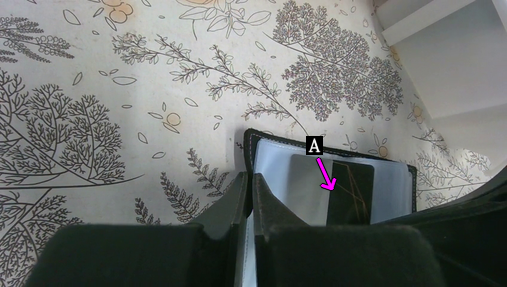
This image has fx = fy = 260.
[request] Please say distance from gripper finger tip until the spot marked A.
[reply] 0.060 m
